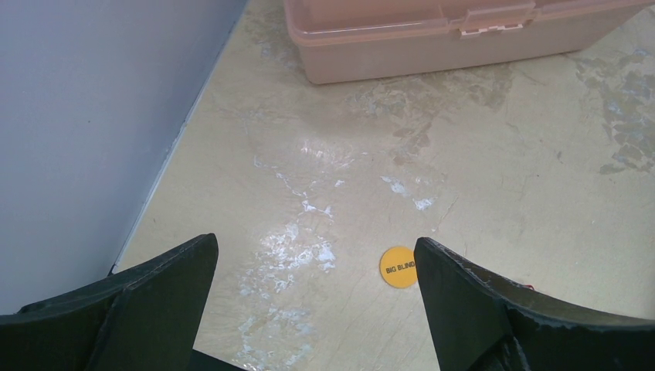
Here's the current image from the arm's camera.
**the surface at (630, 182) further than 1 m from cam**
no

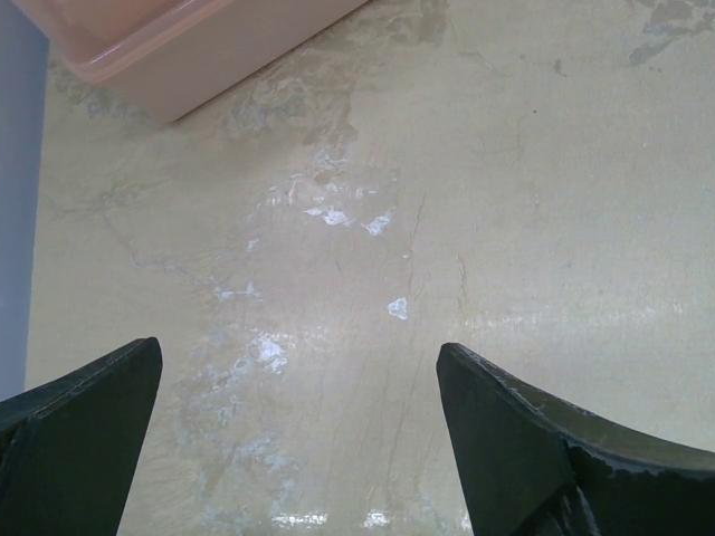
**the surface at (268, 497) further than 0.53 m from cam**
no

